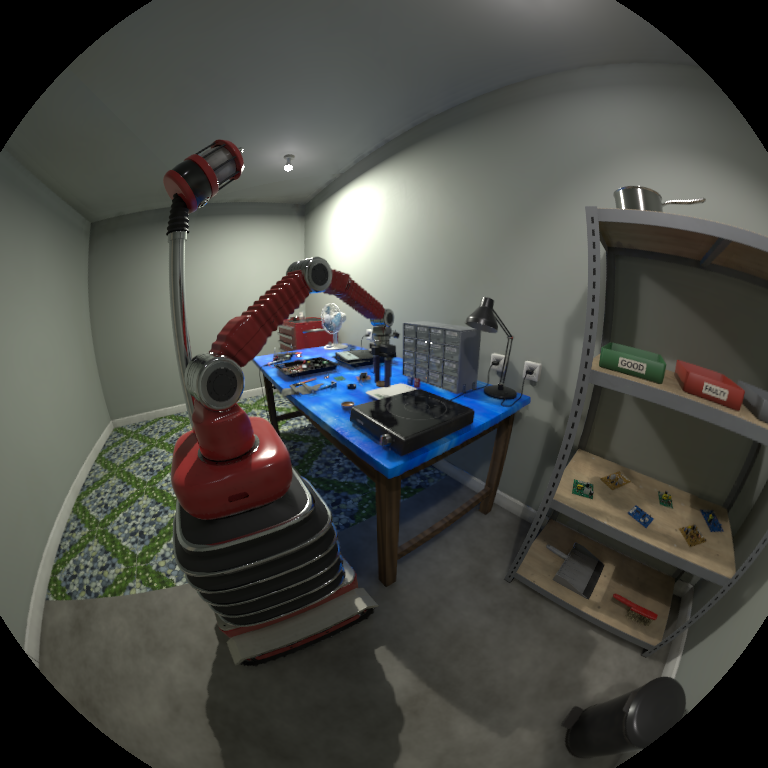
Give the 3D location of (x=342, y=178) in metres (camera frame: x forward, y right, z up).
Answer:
(2.174, -0.422, 2.091)

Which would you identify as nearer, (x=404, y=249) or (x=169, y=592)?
(x=169, y=592)

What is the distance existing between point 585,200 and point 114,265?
13.539 ft

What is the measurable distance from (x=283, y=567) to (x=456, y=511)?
88.5 cm

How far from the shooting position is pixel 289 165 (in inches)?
66.16

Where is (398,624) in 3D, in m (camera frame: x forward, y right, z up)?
(0.794, 0.059, -0.982)

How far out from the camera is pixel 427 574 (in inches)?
41.13

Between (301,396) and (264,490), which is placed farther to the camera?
(301,396)

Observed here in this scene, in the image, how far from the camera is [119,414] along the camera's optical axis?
7.157ft

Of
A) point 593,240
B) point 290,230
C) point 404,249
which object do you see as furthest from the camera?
point 290,230

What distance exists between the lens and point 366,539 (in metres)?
1.271

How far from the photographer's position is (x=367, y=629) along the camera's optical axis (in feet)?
2.527

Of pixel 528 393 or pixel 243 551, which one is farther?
pixel 528 393

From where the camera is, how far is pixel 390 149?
1574mm

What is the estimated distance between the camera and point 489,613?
2.612ft

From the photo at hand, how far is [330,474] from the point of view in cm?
182.5

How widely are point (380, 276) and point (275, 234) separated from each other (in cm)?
193.1

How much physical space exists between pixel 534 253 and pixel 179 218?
1.389 metres

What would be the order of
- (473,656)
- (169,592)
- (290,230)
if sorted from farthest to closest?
(290,230) > (169,592) > (473,656)

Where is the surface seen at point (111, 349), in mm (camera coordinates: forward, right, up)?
(1989, -3189, 404)

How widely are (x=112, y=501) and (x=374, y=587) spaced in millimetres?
1988

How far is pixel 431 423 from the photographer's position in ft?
2.648

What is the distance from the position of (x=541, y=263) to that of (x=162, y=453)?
3141 millimetres
